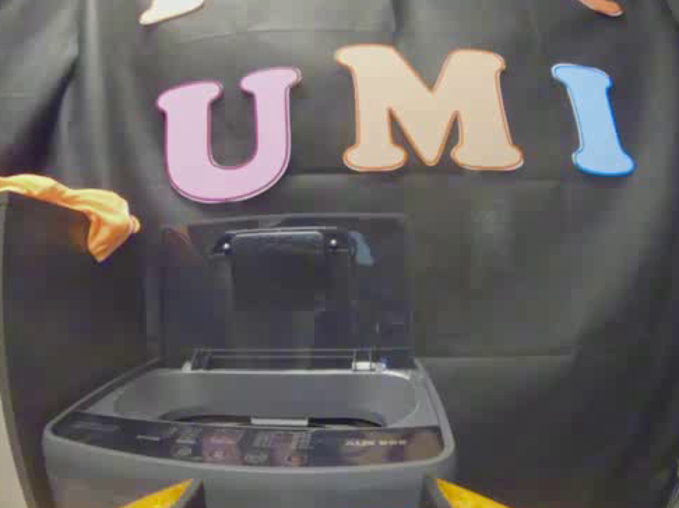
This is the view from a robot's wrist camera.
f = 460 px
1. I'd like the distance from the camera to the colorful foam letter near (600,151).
74.3cm
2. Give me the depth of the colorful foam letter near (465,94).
73.9cm
